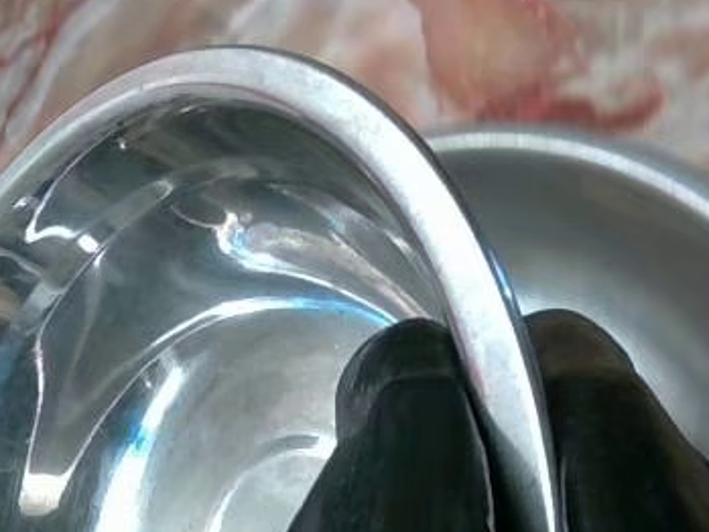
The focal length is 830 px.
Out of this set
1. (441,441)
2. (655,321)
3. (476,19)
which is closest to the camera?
(441,441)

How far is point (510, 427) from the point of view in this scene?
0.068m

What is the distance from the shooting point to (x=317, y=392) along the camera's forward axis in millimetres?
140

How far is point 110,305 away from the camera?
0.512 feet

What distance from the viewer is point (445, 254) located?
0.256 feet

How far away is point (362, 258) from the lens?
13.1cm

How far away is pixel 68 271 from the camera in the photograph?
15.4 centimetres

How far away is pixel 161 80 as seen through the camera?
0.380ft

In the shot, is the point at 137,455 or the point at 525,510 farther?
the point at 137,455

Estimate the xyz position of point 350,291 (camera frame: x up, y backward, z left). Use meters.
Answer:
(-0.004, -0.135, 0.001)

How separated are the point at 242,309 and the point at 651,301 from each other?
2.86 inches

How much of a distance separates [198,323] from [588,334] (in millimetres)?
92

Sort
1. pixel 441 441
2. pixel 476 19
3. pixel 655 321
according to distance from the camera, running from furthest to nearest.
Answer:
pixel 476 19 > pixel 655 321 > pixel 441 441

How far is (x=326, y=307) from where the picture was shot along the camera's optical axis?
0.459ft

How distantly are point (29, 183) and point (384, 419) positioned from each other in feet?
0.311

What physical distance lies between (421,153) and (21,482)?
0.117 m

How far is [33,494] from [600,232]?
11.9 centimetres

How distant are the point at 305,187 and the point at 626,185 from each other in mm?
57

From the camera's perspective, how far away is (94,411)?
161mm

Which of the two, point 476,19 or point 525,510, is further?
point 476,19

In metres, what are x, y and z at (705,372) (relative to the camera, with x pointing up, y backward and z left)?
(-0.018, -0.132, -0.058)

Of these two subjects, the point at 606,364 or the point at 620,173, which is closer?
the point at 606,364

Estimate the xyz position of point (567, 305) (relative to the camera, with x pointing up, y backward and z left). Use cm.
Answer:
(-0.7, -15.1, -4.0)
